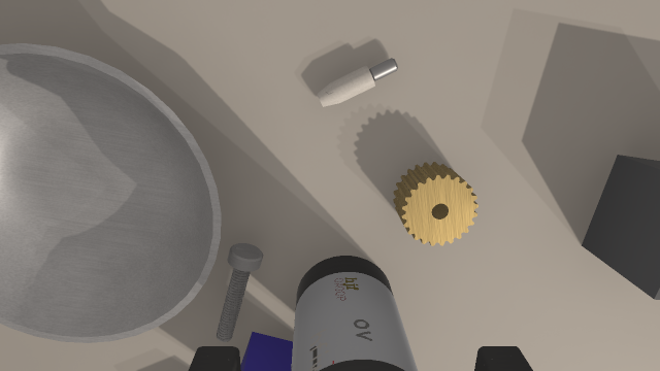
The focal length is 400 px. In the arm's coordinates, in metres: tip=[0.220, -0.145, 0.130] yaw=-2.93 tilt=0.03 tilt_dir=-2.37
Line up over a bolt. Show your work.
Bolt: at (242, 265)
Going straight down, the gripper lands at: (338, 224)
Error right in the picture ≈ -0.042 m
Error up in the picture ≈ -0.011 m
Picture right, in the arm's axes = (cos(yaw), sin(yaw)) = (cos(-2.93), sin(-2.93)) = (-0.978, -0.210)
Picture up, in the arm's axes = (-sin(yaw), cos(yaw)) = (0.210, -0.978)
Move = error right × picture right + error up × picture up = -0.042 × (-0.978, -0.210) + (-0.011) × (0.210, -0.978) = (0.039, 0.020) m
Target = tip + move = (0.220, -0.145) + (0.039, 0.020) = (0.259, -0.125) m
Length of the move = √(0.039² + 0.020²) = 0.044 m
Lined up to begin with (within 0.02 m)? 0.044 ≥ 0.02, so no
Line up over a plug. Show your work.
Plug: at (355, 82)
Going straight down, the gripper lands at: (338, 224)
Error right in the picture ≈ 0.005 m
Error up in the picture ≈ 0.065 m
Picture right, in the arm's axes = (cos(yaw), sin(yaw)) = (cos(-2.93), sin(-2.93)) = (-0.978, -0.210)
Picture up, in the arm's axes = (-sin(yaw), cos(yaw)) = (0.210, -0.978)
Move = error right × picture right + error up × picture up = 0.005 × (-0.978, -0.210) + 0.065 × (0.210, -0.978) = (0.009, -0.065) m
Target = tip + move = (0.220, -0.145) + (0.009, -0.065) = (0.229, -0.210) m
Length of the move = √(0.009² + (-0.065)²) = 0.066 m
Lined up to begin with (within 0.02 m)? 0.066 ≥ 0.02, so no
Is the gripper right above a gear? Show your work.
Gear: at (430, 193)
Going straight down, the gripper lands at: (338, 224)
Error right in the picture ≈ 0.036 m
Error up in the picture ≈ 0.023 m
Picture right, in the arm's axes = (cos(yaw), sin(yaw)) = (cos(-2.93), sin(-2.93)) = (-0.978, -0.210)
Picture up, in the arm's axes = (-sin(yaw), cos(yaw)) = (0.210, -0.978)
Move = error right × picture right + error up × picture up = 0.036 × (-0.978, -0.210) + 0.023 × (0.210, -0.978) = (-0.030, -0.030) m
Target = tip + move = (0.220, -0.145) + (-0.030, -0.030) = (0.190, -0.175) m
Length of the move = √((-0.030)² + (-0.030)²) = 0.042 m
Lined up (within 0.02 m)? 0.042 ≥ 0.02, so no
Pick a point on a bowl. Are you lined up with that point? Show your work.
Bowl: at (96, 201)
Going straight down, the gripper lands at: (338, 224)
Error right in the picture ≈ -0.106 m
Error up in the picture ≈ 0.013 m
Picture right, in the arm's axes = (cos(yaw), sin(yaw)) = (cos(-2.93), sin(-2.93)) = (-0.978, -0.210)
Picture up, in the arm's axes = (-sin(yaw), cos(yaw)) = (0.210, -0.978)
Move = error right × picture right + error up × picture up = -0.106 × (-0.978, -0.210) + 0.013 × (0.210, -0.978) = (0.106, 0.010) m
Target = tip + move = (0.220, -0.145) + (0.106, 0.010) = (0.326, -0.135) m
Length of the move = √(0.106² + 0.010²) = 0.106 m
Lined up (within 0.02 m)? 0.106 ≥ 0.02, so no
